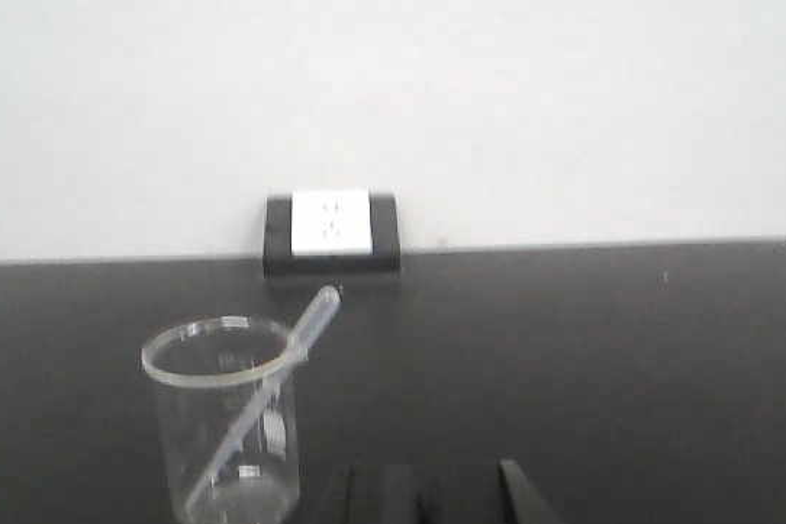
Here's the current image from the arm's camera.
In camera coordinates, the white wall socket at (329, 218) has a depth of 80 centimeters.
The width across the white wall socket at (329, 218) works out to 8 centimeters.
